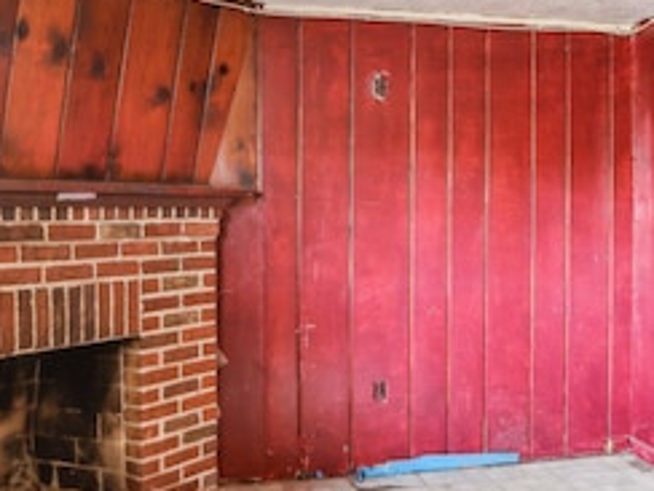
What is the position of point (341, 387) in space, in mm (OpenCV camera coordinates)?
(87, 679, 3987)

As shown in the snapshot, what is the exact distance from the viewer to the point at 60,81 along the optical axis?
308cm

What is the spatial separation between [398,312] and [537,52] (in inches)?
58.2

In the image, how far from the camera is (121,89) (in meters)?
3.32

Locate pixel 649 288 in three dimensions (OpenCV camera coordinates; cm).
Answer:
(162, 22, 398)

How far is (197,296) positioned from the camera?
372cm

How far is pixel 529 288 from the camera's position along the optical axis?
4.10 meters

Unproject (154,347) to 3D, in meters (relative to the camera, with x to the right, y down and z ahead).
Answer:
(-0.70, 0.42, 3.54)

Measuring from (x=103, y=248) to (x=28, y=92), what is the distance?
662mm

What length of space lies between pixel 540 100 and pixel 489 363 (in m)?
1.35

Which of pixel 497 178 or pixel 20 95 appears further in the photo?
pixel 497 178

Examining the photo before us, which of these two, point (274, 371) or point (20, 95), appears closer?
point (20, 95)

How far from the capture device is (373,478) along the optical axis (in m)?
3.93

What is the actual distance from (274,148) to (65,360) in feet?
4.27

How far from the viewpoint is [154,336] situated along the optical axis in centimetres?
353

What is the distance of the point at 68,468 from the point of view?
3741 mm

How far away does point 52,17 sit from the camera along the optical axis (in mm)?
3009

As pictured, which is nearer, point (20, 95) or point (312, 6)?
point (20, 95)

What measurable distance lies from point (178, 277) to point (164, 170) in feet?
1.50

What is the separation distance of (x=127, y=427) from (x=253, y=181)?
3.95 feet

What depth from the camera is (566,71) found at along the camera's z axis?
13.4 ft
